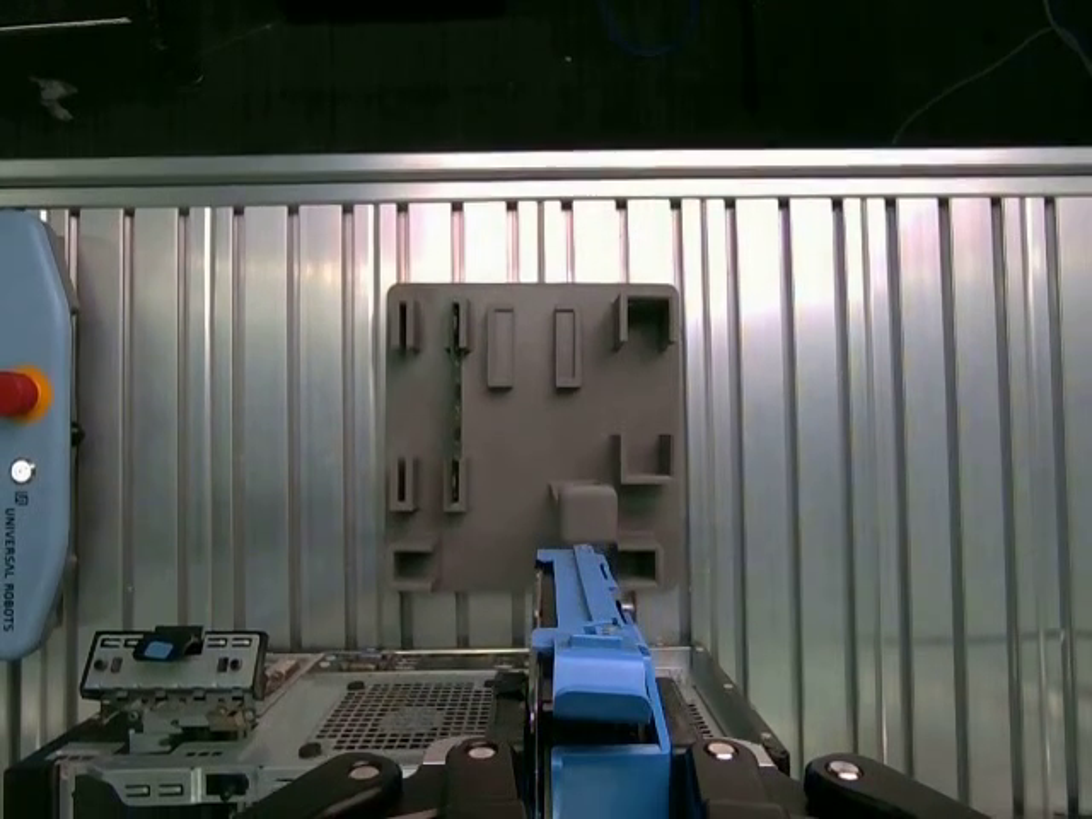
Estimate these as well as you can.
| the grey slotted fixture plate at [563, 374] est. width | 20 cm |
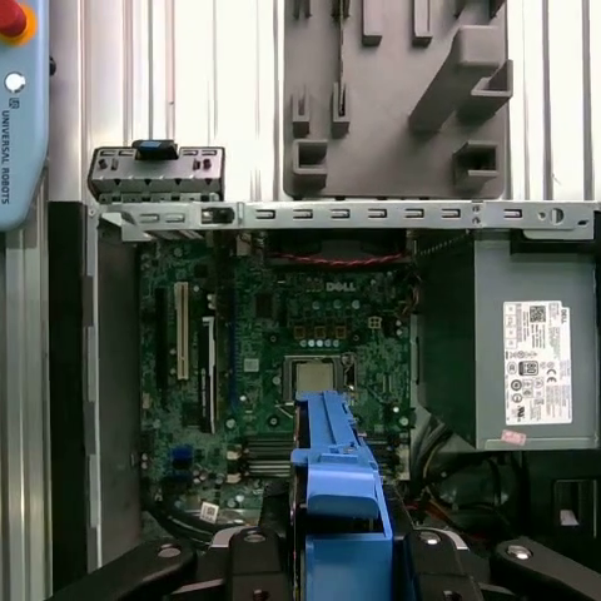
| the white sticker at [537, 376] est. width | 4 cm |
